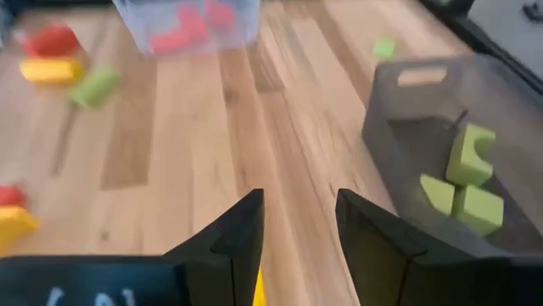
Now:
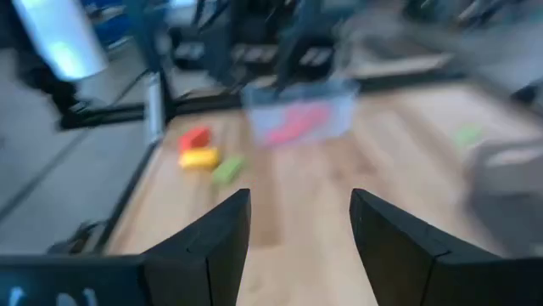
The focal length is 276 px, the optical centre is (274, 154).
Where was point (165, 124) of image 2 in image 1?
[11, 21]
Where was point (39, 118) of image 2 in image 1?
out of view
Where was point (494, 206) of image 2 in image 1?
[389, 131]
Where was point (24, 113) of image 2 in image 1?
out of view
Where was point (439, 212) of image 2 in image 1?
[334, 138]
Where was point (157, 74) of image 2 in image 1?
out of view
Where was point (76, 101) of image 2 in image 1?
out of view
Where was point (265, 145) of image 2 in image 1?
[146, 55]
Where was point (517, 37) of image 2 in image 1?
out of view
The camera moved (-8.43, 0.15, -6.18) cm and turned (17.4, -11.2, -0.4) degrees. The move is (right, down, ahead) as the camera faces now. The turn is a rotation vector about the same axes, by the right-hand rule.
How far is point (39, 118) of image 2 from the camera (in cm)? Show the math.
Match in image 1: out of view, so can't triangulate
Estimated depth ≈ 283.5 cm
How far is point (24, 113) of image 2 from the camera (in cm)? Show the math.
Match in image 1: out of view, so can't triangulate
Estimated depth ≈ 297.0 cm
